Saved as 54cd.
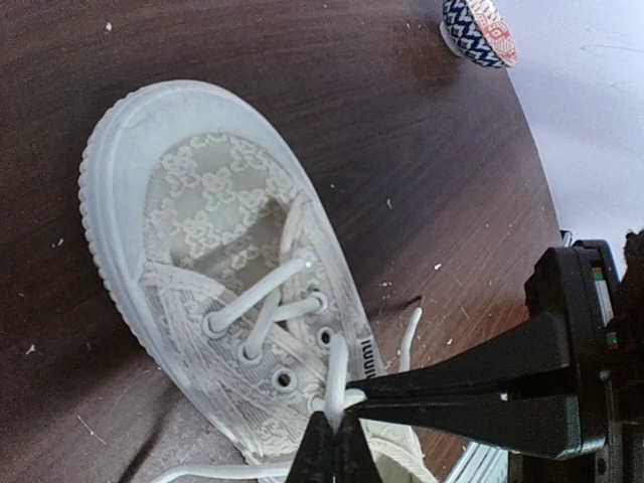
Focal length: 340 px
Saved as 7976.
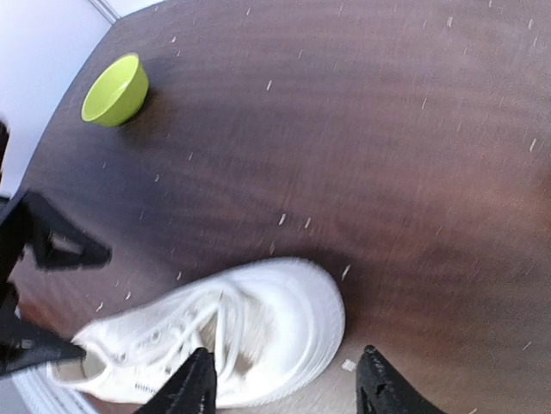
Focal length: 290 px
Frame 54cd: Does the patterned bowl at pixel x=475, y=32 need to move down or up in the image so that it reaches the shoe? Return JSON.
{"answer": "down"}

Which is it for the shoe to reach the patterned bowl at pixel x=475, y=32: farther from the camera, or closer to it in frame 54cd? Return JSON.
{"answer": "farther"}

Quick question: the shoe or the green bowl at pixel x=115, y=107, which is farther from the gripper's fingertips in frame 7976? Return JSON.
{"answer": "green bowl"}

